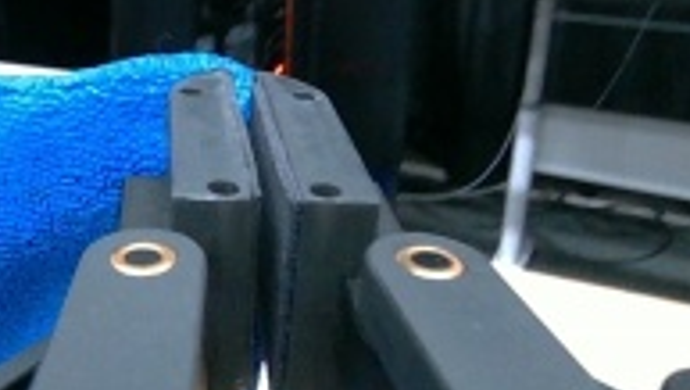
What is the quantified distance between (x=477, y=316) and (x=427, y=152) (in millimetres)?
2142

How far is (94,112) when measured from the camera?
12.4 cm

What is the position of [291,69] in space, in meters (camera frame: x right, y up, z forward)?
(-0.151, 0.351, 2.181)

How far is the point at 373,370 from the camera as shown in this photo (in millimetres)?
77

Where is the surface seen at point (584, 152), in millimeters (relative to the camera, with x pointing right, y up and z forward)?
(472, 93, 1710)

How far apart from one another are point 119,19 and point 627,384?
134.7 cm

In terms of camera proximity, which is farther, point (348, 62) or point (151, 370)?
point (348, 62)

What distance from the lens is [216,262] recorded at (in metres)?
0.082

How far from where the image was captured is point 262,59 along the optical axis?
2.124 m

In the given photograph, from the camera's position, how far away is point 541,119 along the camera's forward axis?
1708mm

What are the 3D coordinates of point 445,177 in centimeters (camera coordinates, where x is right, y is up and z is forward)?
(25.6, 5.3, 219.6)

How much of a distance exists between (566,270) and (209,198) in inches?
73.47

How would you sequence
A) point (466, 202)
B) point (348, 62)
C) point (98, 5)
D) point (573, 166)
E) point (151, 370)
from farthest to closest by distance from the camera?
point (466, 202)
point (348, 62)
point (573, 166)
point (98, 5)
point (151, 370)

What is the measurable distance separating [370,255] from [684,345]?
0.467 m

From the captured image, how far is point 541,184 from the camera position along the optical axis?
2.163 m

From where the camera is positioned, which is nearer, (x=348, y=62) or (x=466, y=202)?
(x=348, y=62)

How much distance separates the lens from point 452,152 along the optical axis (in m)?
2.162

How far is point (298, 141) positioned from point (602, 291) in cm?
48.5

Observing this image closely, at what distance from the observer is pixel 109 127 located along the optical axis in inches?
4.86

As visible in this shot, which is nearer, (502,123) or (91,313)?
(91,313)

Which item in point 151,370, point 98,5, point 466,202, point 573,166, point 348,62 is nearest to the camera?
point 151,370

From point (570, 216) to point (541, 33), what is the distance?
2.129 ft

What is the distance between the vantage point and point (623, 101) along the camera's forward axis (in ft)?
6.488
